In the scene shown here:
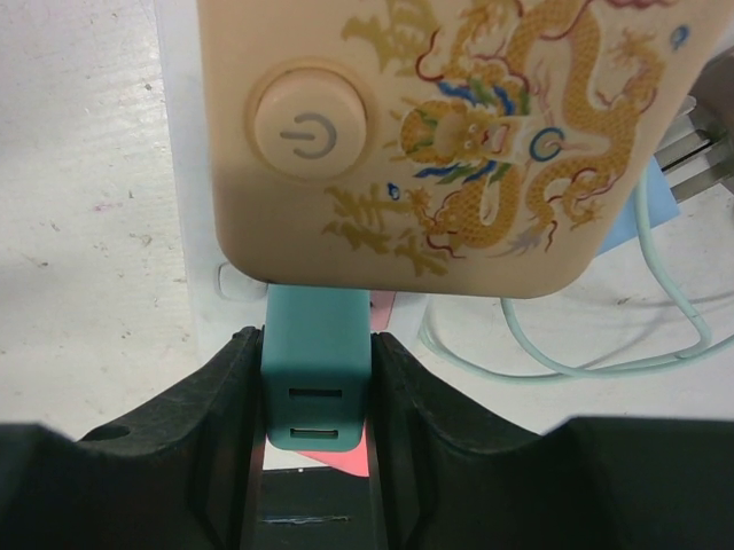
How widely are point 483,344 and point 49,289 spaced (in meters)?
0.184

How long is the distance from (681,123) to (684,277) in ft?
0.236

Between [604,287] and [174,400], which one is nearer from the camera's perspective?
[174,400]

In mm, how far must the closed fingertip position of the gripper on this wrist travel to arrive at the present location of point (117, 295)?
99

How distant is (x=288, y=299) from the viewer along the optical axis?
12.3 centimetres

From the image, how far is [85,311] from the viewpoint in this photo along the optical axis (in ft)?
0.659

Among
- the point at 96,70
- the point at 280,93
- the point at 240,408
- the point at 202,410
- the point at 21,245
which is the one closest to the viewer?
the point at 280,93

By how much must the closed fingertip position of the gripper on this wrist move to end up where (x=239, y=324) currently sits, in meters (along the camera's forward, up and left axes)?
(0.015, 0.001, 0.027)

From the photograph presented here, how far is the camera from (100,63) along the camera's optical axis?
0.134 metres

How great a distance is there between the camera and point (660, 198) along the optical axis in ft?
0.469

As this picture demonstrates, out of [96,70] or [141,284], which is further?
[141,284]

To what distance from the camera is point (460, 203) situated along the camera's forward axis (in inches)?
2.64

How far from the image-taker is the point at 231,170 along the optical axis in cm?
6.2

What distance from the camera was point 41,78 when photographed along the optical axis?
136 millimetres

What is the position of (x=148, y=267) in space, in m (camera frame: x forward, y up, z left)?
(0.186, 0.003, 0.085)

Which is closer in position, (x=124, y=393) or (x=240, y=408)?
(x=240, y=408)

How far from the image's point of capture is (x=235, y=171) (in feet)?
0.202

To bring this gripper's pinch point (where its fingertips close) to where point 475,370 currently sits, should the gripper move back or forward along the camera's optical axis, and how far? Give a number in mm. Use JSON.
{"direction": "forward", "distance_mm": 86}

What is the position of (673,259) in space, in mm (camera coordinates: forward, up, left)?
(193, 6, -113)

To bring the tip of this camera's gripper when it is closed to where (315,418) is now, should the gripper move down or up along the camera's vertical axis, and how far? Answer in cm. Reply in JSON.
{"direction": "down", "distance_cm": 1.8}

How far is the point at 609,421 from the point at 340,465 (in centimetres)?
24.2

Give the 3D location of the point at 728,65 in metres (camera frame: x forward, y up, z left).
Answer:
(0.137, 0.055, -0.094)

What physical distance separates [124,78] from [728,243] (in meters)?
0.211

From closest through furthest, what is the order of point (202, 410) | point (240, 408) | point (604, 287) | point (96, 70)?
point (202, 410) → point (240, 408) → point (96, 70) → point (604, 287)

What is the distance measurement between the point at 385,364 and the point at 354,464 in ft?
0.548

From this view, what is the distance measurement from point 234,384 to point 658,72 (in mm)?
83

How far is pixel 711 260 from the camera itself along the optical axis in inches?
7.63
